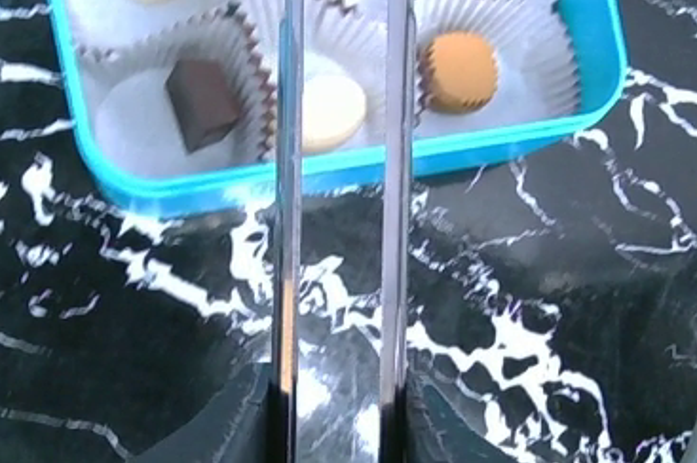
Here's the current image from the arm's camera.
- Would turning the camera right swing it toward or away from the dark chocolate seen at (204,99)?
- away from
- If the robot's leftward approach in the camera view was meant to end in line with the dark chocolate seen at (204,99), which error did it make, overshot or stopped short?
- stopped short
